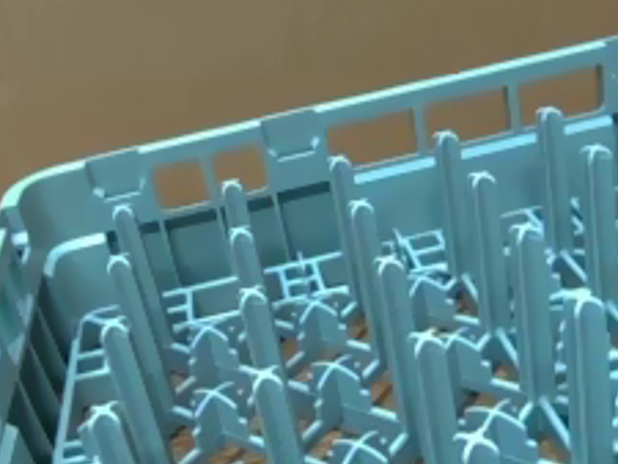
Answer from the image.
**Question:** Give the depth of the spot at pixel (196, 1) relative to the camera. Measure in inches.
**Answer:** The camera is separated from the spot at pixel (196, 1) by 22.5 in.

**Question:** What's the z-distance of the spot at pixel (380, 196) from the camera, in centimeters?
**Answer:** Along the camera's viewing axis, the spot at pixel (380, 196) is 48.2 cm out.

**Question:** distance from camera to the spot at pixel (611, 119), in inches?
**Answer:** The spot at pixel (611, 119) has a depth from the camera of 19.0 in.

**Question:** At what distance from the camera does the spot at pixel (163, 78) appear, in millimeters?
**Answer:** The spot at pixel (163, 78) sits 592 mm from the camera.

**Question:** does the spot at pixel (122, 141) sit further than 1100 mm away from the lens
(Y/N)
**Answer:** N

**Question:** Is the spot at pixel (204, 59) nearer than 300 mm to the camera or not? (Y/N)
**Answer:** N

